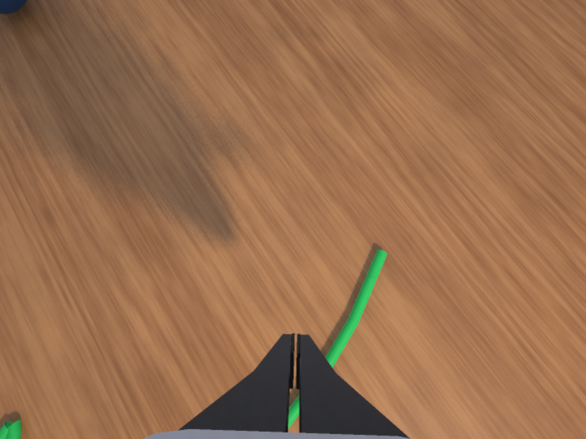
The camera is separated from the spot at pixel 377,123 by 27.0 cm.
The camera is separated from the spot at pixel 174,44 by 29.2 cm.
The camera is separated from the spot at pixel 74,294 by 23.8 cm.
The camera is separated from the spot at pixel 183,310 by 23.5 cm.
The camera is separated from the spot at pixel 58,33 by 29.6 cm.
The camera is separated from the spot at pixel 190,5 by 30.2 cm.
